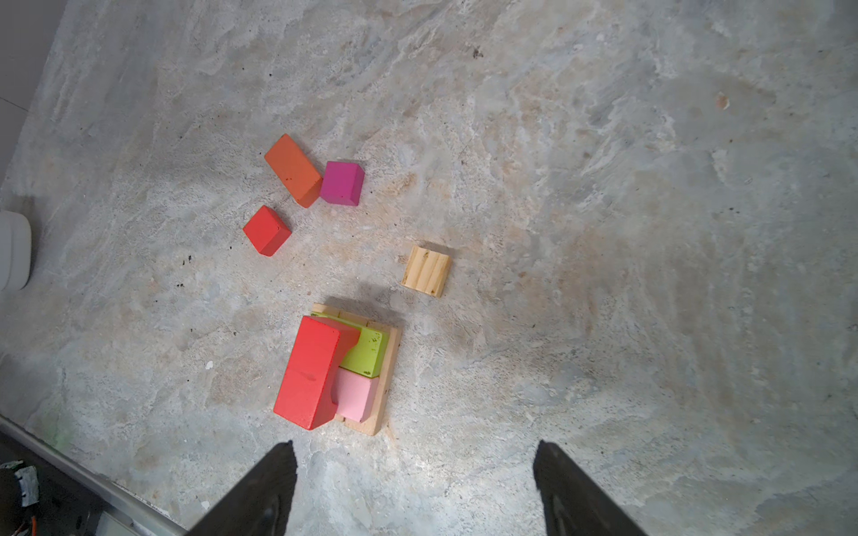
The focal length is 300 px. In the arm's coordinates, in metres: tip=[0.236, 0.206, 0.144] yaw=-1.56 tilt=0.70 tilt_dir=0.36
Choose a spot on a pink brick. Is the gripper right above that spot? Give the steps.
Pink brick: pixel (353, 395)
Spot straight below the gripper: (460, 396)
Gap right in the image ≈ -0.071 m
Gap up in the image ≈ 0.003 m
Image right, in the arm's axes = (cos(yaw), sin(yaw)) = (cos(-1.56), sin(-1.56)) = (0.011, -1.000)
Image up, in the arm's axes = (-sin(yaw), cos(yaw)) = (1.000, 0.011)
Move = gap right · image right + gap up · image up = -0.071 · (0.011, -1.000) + 0.003 · (1.000, 0.011) = (0.002, 0.071) m
New position = tip + move = (0.236, 0.206) + (0.002, 0.071) = (0.238, 0.277) m
Length of the move = √(0.002² + 0.071²) = 0.071 m
Lined up (within 0.02 m)? 0.071 ≥ 0.02, so no
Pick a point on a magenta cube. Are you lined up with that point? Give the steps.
Magenta cube: pixel (344, 173)
Spot straight below the gripper: (460, 396)
Gap right in the image ≈ -0.090 m
Gap up in the image ≈ 0.168 m
Image right, in the arm's axes = (cos(yaw), sin(yaw)) = (cos(-1.56), sin(-1.56)) = (0.011, -1.000)
Image up, in the arm's axes = (-sin(yaw), cos(yaw)) = (1.000, 0.011)
Move = gap right · image right + gap up · image up = -0.090 · (0.011, -1.000) + 0.168 · (1.000, 0.011) = (0.167, 0.092) m
New position = tip + move = (0.236, 0.206) + (0.167, 0.092) = (0.403, 0.298) m
Length of the move = √(0.167² + 0.092²) = 0.191 m
Lined up (within 0.02 m)? 0.191 ≥ 0.02, so no
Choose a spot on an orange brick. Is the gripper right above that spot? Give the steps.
Orange brick: pixel (296, 172)
Spot straight below the gripper: (460, 396)
Gap right in the image ≈ -0.136 m
Gap up in the image ≈ 0.176 m
Image right, in the arm's axes = (cos(yaw), sin(yaw)) = (cos(-1.56), sin(-1.56)) = (0.011, -1.000)
Image up, in the arm's axes = (-sin(yaw), cos(yaw)) = (1.000, 0.011)
Move = gap right · image right + gap up · image up = -0.136 · (0.011, -1.000) + 0.176 · (1.000, 0.011) = (0.175, 0.138) m
New position = tip + move = (0.236, 0.206) + (0.175, 0.138) = (0.411, 0.344) m
Length of the move = √(0.175² + 0.138²) = 0.223 m
Lined up (within 0.02 m)? 0.223 ≥ 0.02, so no
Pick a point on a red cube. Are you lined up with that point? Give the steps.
Red cube: pixel (266, 229)
Spot straight below the gripper: (460, 396)
Gap right in the image ≈ -0.165 m
Gap up in the image ≈ 0.130 m
Image right, in the arm's axes = (cos(yaw), sin(yaw)) = (cos(-1.56), sin(-1.56)) = (0.011, -1.000)
Image up, in the arm's axes = (-sin(yaw), cos(yaw)) = (1.000, 0.011)
Move = gap right · image right + gap up · image up = -0.165 · (0.011, -1.000) + 0.130 · (1.000, 0.011) = (0.128, 0.166) m
New position = tip + move = (0.236, 0.206) + (0.128, 0.166) = (0.364, 0.372) m
Length of the move = √(0.128² + 0.166²) = 0.210 m
Lined up (within 0.02 m)? 0.210 ≥ 0.02, so no
